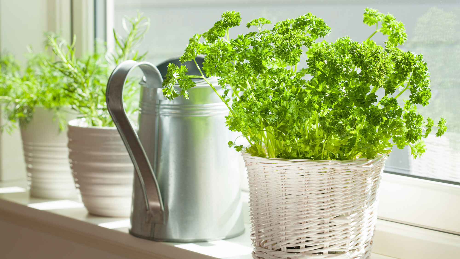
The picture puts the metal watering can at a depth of 70.2 cm.
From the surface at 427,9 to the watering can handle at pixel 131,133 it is 37.5 cm.
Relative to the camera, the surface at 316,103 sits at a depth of 56.6 cm.
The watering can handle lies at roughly 66.3 cm from the camera.
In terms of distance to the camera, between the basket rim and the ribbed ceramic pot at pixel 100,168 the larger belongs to the ribbed ceramic pot.
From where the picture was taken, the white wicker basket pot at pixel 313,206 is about 59.4 cm away.
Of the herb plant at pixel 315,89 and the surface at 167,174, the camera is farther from the surface at 167,174.
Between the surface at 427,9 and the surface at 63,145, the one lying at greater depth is the surface at 63,145.
